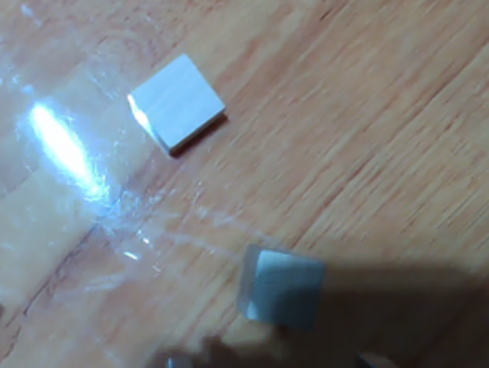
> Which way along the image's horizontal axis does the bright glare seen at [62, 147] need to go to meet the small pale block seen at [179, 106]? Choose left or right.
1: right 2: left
1: right
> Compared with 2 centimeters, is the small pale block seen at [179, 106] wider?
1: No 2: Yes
2: Yes
